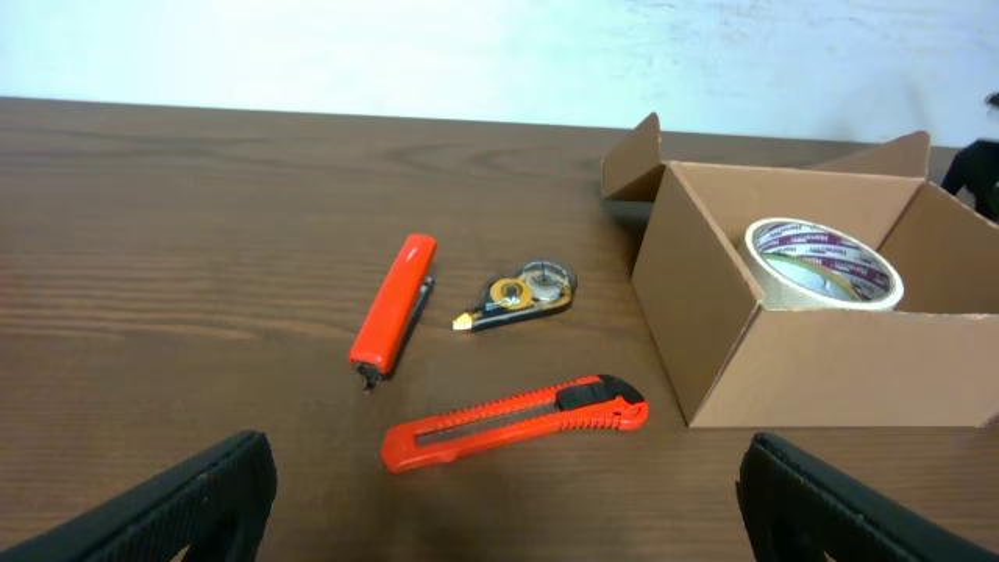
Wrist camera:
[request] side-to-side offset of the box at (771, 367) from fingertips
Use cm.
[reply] 13.4 to the right
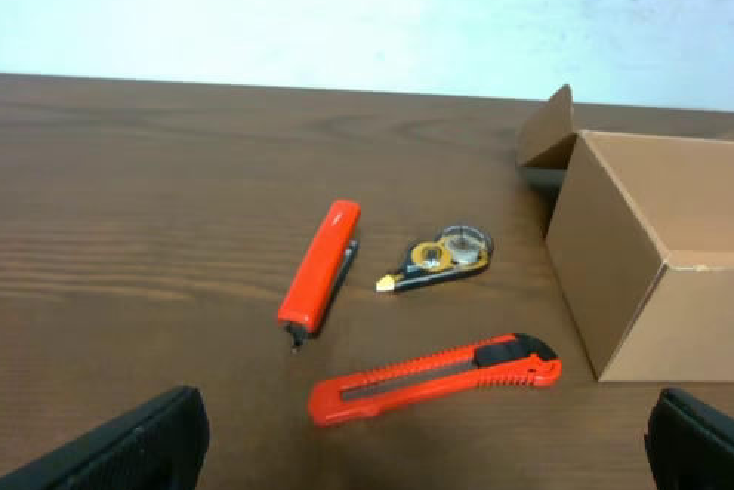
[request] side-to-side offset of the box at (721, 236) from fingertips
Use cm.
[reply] 24.4 to the right
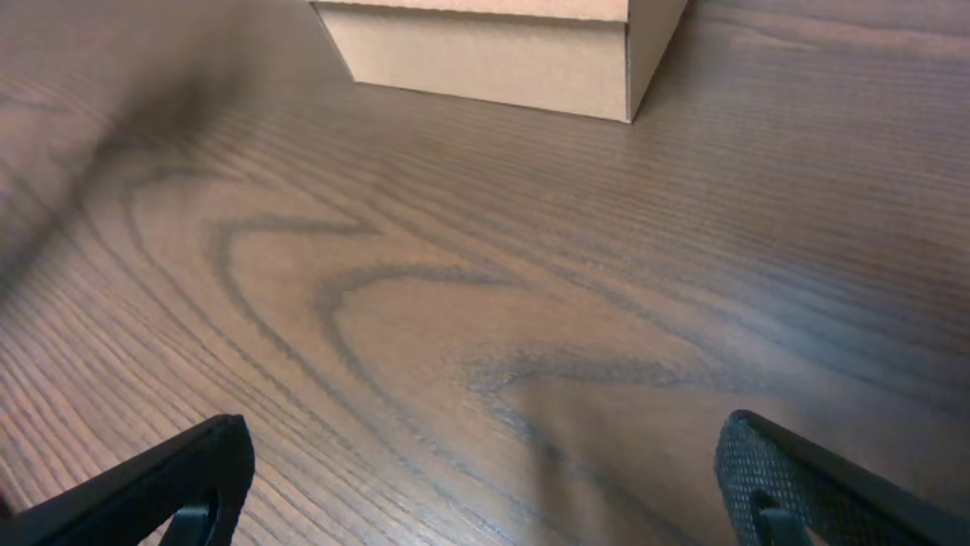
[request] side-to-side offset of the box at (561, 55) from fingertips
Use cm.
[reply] 3.7 to the right
